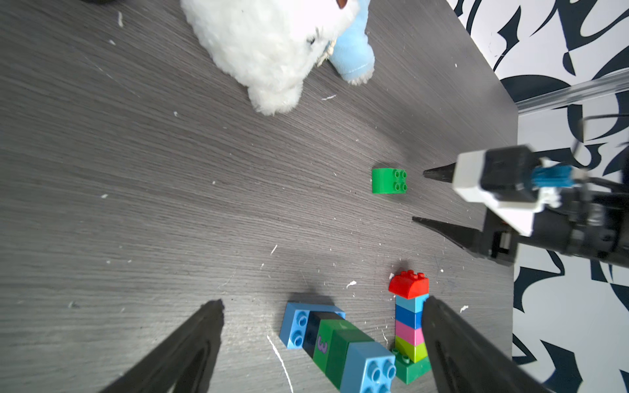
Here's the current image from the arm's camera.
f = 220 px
nearer the camera? the surface at column 380, row 329 or the surface at column 516, row 220
Answer:
The surface at column 516, row 220.
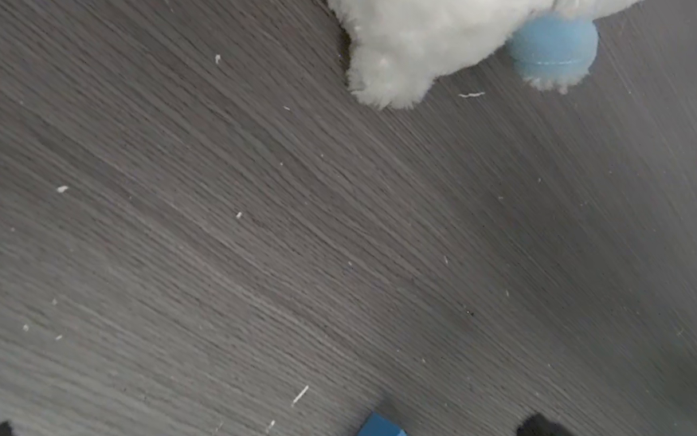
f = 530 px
nearer the camera? the surface at column 687, row 415 or the surface at column 84, row 359
Answer:
The surface at column 84, row 359.
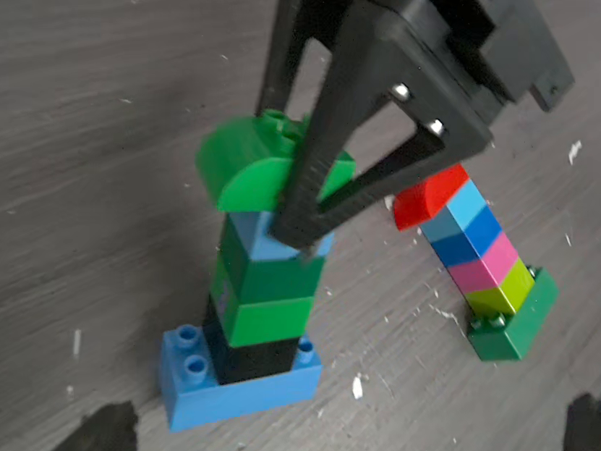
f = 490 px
nearer the camera? the surface at column 469, row 274 or the surface at column 129, row 287
Answer:
The surface at column 129, row 287.
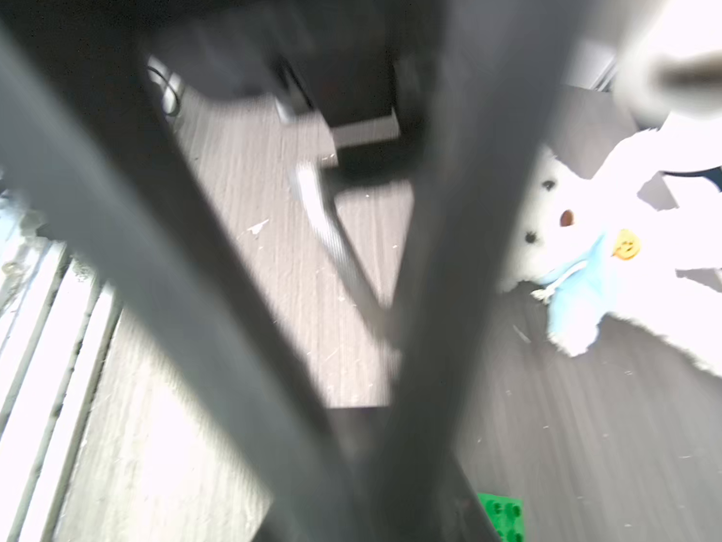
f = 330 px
nearer the camera? the surface at column 163, row 499 or the surface at column 48, row 245
Answer:
The surface at column 163, row 499.
